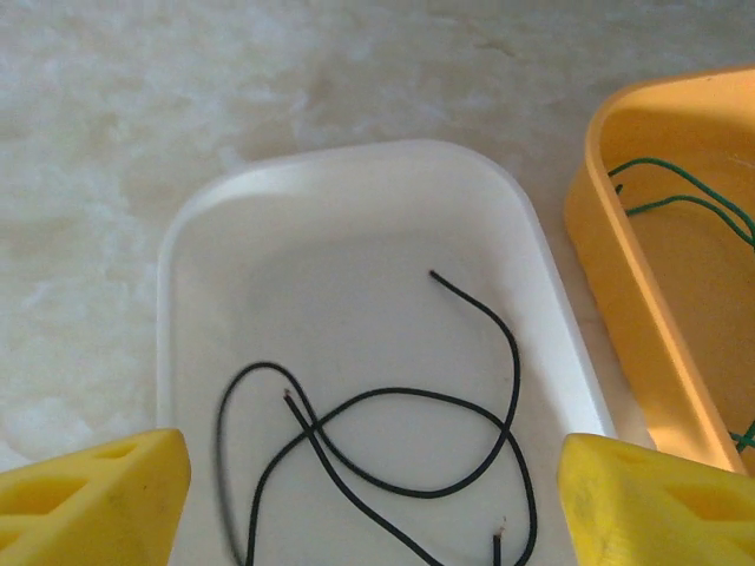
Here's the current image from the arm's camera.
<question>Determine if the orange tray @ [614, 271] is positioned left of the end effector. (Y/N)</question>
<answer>N</answer>
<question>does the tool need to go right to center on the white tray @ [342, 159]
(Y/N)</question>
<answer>N</answer>
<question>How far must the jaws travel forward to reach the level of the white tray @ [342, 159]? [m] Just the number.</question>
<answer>0.151</answer>
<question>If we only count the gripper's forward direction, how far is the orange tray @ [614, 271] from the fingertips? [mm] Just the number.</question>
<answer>132</answer>
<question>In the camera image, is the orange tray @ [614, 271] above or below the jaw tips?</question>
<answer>above</answer>
